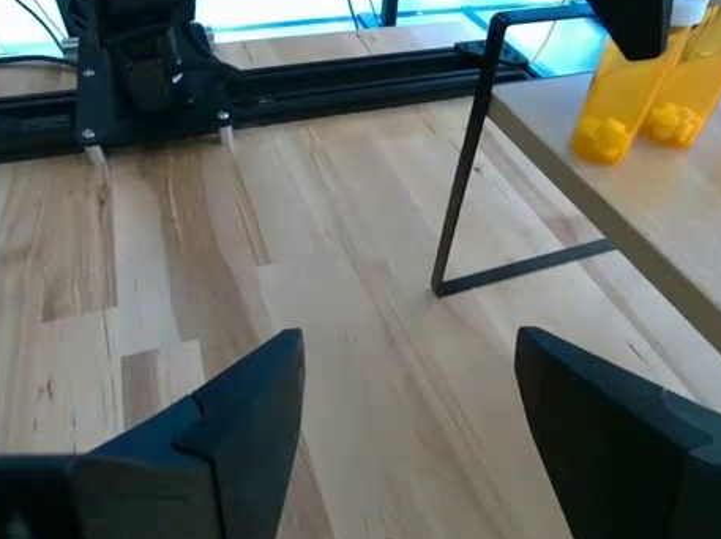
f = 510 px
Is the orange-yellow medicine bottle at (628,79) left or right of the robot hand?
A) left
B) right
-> B)
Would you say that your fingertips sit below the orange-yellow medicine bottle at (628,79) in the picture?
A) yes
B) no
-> A)
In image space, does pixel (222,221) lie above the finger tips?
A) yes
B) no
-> A)
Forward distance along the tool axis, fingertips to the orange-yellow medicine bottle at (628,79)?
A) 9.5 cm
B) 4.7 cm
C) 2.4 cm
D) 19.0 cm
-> A)
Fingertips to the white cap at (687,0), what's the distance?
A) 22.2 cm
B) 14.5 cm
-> B)
